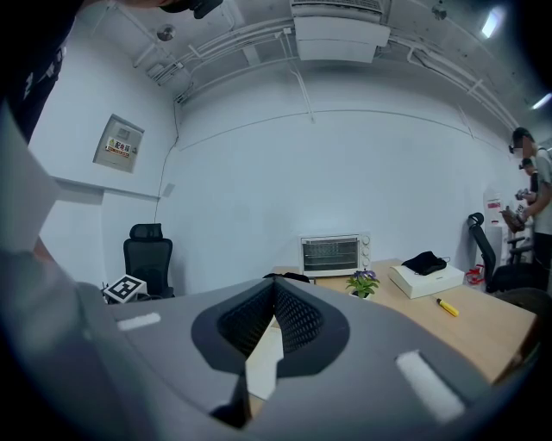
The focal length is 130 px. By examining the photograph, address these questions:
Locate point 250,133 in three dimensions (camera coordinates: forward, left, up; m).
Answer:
(1.120, 0.246, 0.794)

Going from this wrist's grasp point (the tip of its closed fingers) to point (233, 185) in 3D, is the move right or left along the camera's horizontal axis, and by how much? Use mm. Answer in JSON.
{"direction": "left", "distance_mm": 377}

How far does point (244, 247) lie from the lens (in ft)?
3.491

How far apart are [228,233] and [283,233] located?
493 millimetres

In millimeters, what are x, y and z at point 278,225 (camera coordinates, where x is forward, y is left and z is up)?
(1012, -16, -70)

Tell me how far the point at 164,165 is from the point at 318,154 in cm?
174.2

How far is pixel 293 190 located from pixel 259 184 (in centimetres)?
29.3

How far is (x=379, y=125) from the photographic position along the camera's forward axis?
85.5cm

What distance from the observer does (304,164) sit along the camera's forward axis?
3.253ft

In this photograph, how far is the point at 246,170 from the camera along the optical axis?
43.32 inches

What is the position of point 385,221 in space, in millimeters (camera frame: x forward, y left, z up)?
(830, -837, -42)

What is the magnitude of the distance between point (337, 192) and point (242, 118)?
1.200 m

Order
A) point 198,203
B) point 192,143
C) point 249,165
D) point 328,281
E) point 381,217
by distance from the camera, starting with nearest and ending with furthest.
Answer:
point 328,281, point 381,217, point 249,165, point 198,203, point 192,143

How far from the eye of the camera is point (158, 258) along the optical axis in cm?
90.6

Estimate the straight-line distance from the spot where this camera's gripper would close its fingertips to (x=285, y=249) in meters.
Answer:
0.908

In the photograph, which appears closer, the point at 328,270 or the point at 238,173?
the point at 328,270

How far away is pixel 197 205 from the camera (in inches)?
47.47

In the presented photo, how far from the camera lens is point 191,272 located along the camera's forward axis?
1.189 metres

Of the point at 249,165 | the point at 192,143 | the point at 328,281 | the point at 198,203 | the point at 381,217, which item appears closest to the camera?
the point at 328,281

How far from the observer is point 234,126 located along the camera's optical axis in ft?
3.844

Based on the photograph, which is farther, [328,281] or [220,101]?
[220,101]

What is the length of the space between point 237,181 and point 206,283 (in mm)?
1060

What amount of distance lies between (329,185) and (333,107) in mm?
810

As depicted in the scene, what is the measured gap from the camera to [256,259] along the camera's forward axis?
103.5cm

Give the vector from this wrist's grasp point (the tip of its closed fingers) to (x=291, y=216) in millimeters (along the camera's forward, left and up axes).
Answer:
(886, -128, 51)

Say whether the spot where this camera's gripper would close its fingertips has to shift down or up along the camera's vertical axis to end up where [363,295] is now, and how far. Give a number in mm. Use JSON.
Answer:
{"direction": "down", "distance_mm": 216}

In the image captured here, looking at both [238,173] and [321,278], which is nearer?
[321,278]
